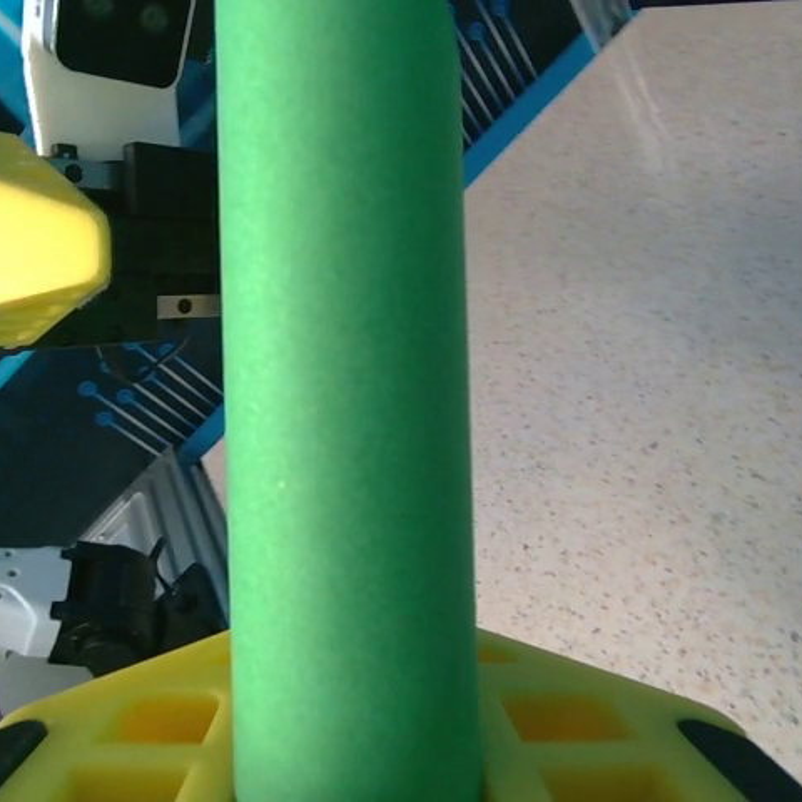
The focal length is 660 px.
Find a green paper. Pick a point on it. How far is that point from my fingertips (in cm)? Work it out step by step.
Where the fingertips would meet: at (356, 650), depth ≈ 9.3 cm
Green paper: at (338, 91), depth ≈ 4.8 cm
Forward = object depth - fingertip depth = 4.8 - 9.3 = -4.5 cm
Right of the fingertips ≈ -0.2 cm
Down from the fingertips ≈ -5.8 cm
Distance = √(forward² + right² + down²) = √((-4.5)² + (-0.2)² + (-5.8)²) = 7.3 cm
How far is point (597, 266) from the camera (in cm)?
54.1
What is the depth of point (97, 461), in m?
0.790
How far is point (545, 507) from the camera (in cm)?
44.4
